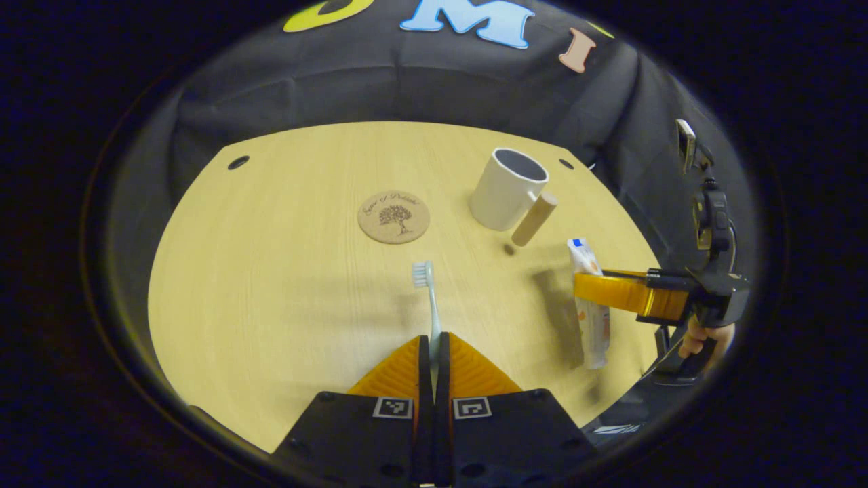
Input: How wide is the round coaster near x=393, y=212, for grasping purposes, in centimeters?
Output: 10.6 cm.
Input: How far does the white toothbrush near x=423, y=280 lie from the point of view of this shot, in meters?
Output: 0.174 m.
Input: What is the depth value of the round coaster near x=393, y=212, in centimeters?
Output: 31.5 cm.
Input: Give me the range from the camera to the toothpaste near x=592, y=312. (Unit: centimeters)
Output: 17.9 cm.
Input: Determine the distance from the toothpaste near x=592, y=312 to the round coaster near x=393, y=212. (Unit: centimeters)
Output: 30.3 cm.
